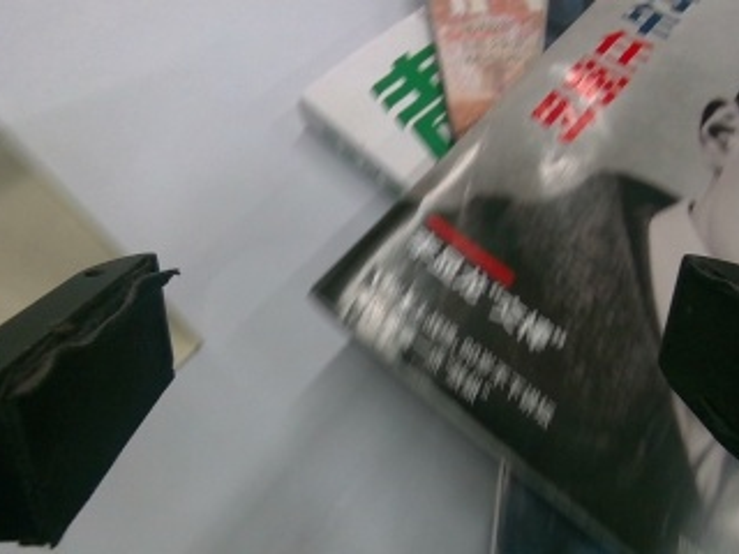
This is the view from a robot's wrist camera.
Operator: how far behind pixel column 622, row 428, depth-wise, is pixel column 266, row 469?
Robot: Something like 3.0 cm.
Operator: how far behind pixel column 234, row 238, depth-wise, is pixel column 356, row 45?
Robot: Something like 4.1 cm.
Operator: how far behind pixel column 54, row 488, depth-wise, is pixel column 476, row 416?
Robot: Something like 6.6 cm.
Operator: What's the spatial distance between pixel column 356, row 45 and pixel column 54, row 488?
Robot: Roughly 21.7 cm.
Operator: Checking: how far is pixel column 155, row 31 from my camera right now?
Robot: Somewhere near 23.6 cm.
